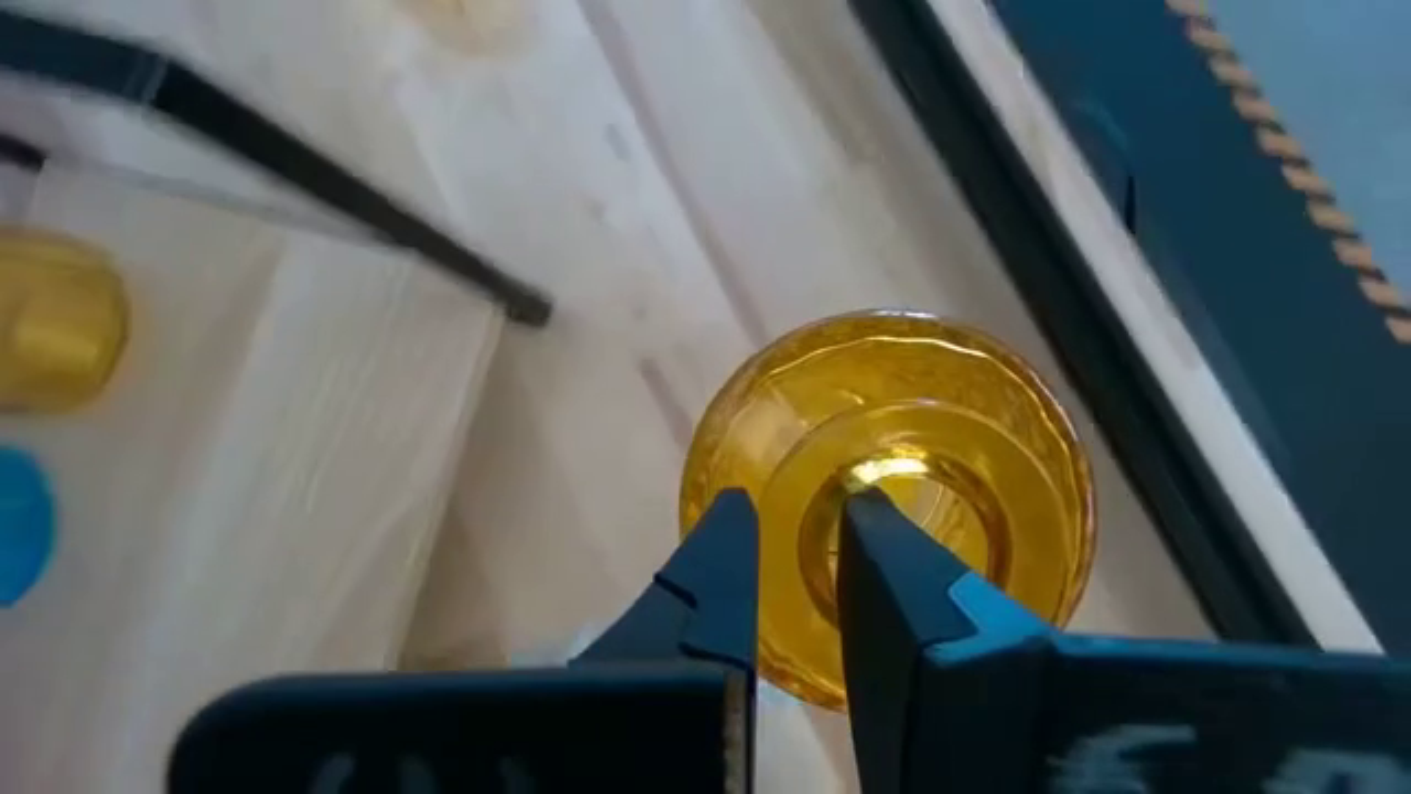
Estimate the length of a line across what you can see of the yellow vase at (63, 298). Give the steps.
True span ~ 6.2 cm
Opposite edges: (63, 237), (63, 409)
Span in pixels = 409 - 237 = 172 px
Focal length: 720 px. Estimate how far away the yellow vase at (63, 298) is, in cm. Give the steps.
Depth = focal length * true span / span in pixels = 720 * 6.2 / 172 = 26.0 cm
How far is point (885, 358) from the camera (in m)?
0.118
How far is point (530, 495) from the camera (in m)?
0.284
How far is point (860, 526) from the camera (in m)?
0.088
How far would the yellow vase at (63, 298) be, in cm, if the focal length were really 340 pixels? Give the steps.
Depth = focal length * true span / span in pixels = 340 * 6.2 / 172 = 12.3 cm
